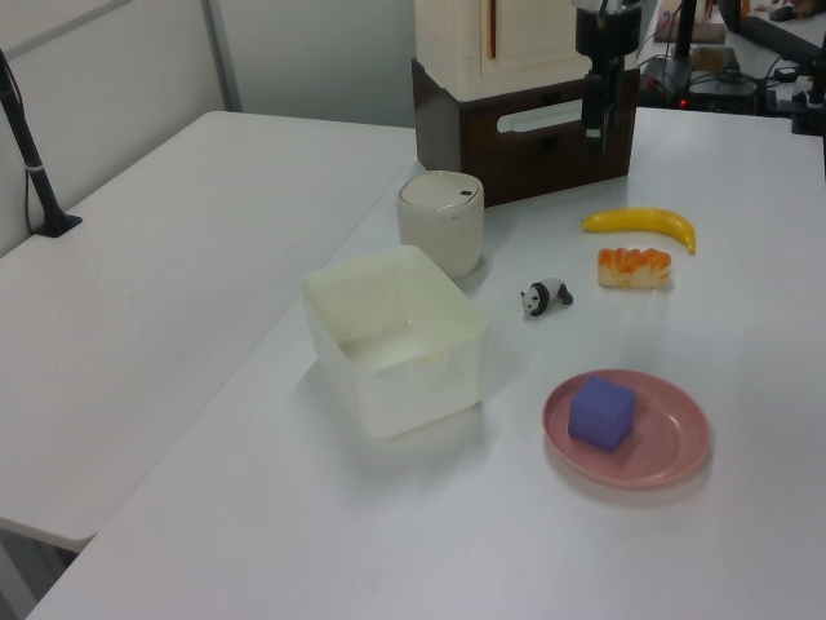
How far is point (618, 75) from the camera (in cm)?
94.7
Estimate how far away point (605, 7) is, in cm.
88.5
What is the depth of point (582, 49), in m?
0.936
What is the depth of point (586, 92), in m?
0.922
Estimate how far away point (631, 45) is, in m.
0.921
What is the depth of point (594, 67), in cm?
93.4
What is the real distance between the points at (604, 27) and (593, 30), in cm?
1.3
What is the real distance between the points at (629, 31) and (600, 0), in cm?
5.4
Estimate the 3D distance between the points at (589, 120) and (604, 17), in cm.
12.6
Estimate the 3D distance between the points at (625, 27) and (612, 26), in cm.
1.6
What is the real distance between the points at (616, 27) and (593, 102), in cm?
8.6
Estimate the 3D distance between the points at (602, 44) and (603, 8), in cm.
4.3
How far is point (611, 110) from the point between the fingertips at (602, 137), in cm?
4.8
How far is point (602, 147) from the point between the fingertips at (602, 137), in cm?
5.0
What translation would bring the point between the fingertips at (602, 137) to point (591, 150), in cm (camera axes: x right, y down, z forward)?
-2.3, 2.5, -4.3
